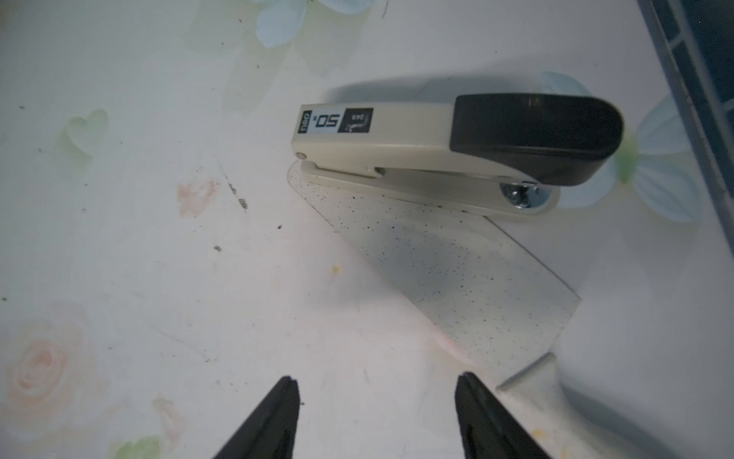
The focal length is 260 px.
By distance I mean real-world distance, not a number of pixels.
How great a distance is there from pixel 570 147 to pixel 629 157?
9.2cm

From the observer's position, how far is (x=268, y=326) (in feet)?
0.54

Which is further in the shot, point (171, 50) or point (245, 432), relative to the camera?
point (171, 50)

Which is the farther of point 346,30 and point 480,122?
point 346,30

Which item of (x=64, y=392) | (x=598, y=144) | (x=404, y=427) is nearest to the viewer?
(x=598, y=144)

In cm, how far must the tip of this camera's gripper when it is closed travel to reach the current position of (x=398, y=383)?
6.8

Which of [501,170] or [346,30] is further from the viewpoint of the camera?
[346,30]

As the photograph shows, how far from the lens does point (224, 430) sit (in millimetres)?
159

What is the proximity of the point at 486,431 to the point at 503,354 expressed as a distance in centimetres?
9.3

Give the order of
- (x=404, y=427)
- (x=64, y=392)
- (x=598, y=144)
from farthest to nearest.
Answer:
(x=64, y=392) → (x=404, y=427) → (x=598, y=144)

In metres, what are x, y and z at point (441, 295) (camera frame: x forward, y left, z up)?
(0.156, -0.045, -0.035)

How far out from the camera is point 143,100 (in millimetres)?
197

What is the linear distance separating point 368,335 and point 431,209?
8.3 centimetres

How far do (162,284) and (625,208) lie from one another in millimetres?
298

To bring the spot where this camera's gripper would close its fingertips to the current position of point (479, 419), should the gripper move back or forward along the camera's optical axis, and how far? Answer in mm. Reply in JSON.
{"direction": "back", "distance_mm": 20}

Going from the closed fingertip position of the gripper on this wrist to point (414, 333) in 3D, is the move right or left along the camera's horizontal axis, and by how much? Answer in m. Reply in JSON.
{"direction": "right", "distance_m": 0.024}

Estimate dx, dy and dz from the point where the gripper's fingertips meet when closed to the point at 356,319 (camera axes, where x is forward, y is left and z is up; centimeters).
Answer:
(6.6, 1.2, 0.2)

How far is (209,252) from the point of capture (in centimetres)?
17.5

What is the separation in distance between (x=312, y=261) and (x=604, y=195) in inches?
7.19

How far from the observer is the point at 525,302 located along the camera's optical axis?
0.15 m

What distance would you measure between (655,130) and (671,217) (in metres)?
0.05

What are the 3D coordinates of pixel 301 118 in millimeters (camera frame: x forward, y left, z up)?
(150, 38, 62)

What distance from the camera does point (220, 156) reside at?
0.603 ft

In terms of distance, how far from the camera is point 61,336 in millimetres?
178

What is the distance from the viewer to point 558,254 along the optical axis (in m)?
0.15

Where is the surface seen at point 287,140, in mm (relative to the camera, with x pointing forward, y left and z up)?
(180, 56, 61)

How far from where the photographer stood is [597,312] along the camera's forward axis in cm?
14.7
